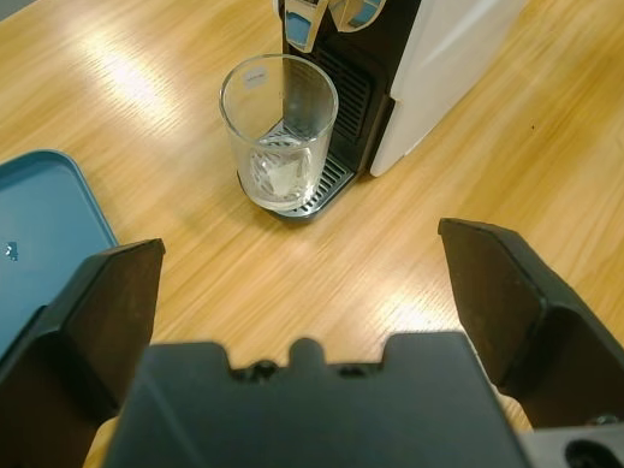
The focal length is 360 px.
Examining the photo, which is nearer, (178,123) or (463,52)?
(463,52)

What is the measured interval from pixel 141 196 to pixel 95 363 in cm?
26.2

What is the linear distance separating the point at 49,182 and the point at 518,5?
0.409 metres

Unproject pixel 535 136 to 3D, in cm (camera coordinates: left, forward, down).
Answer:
(-22.2, 37.4, -9.6)

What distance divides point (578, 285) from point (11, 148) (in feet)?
1.689

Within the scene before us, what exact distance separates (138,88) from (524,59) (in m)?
0.412

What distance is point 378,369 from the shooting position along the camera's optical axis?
52 millimetres

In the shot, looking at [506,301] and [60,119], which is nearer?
[506,301]

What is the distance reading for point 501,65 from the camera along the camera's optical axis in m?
0.412

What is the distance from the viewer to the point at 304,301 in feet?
0.928

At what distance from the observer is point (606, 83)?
0.414m

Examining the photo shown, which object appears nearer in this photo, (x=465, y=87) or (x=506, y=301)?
(x=506, y=301)

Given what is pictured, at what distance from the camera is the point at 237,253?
0.967 ft

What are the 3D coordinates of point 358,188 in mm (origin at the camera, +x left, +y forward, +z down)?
(-42, 332, -41)

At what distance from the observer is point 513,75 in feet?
1.337

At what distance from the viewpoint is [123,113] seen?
34.3 centimetres

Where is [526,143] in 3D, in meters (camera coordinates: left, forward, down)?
(-0.210, 0.369, -0.088)

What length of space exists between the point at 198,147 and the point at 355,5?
195mm

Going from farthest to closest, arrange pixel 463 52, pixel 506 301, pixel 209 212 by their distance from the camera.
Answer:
pixel 209 212, pixel 463 52, pixel 506 301

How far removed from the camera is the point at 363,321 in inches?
11.04

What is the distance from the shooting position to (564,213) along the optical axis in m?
0.339

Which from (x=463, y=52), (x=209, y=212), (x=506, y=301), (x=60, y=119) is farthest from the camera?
(x=60, y=119)

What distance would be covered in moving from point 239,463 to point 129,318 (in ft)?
0.216
